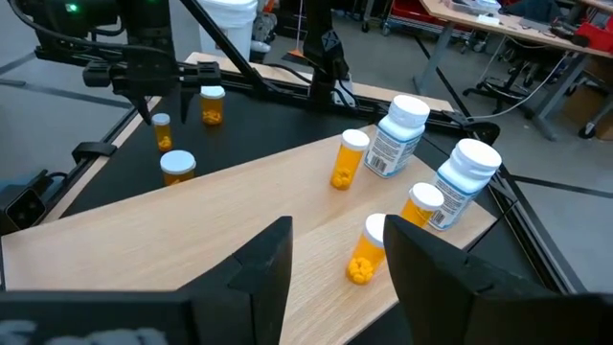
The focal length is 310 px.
Query: Straight-line distance, gripper fingertips to the round white cap at pixel (177, 161)? [cm] No need to be exact.
Result: Approximately 37 centimeters.
Query: In this wrist-cam shot, is the white bottle at pixel (400, 127) right of the fingers? Return a boolean.
Result: True
